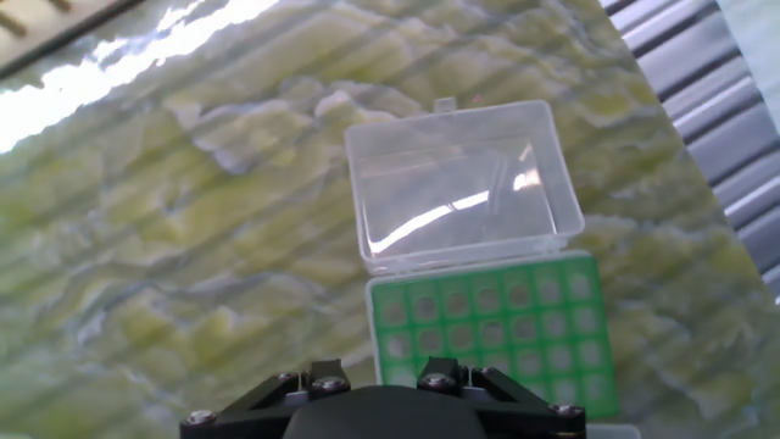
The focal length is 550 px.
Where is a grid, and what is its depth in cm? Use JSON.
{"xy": [513, 318], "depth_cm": 29.1}
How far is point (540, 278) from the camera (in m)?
0.294
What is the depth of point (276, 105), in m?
0.426
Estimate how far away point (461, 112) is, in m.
0.430
